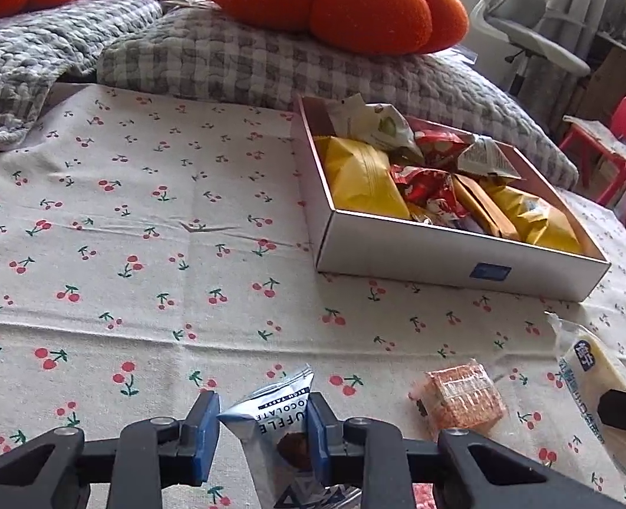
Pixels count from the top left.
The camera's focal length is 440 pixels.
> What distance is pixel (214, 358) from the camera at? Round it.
Approximately 8 inches.
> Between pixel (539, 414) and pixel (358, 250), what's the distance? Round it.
Approximately 6 inches.
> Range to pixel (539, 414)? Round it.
Approximately 9 inches.
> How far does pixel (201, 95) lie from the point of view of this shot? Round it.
Approximately 17 inches.
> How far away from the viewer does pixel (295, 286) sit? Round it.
Approximately 11 inches.
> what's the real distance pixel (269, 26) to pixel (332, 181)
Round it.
Approximately 11 inches.
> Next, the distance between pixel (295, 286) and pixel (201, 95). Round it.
Approximately 11 inches.
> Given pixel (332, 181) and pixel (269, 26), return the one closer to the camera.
Pixel (332, 181).
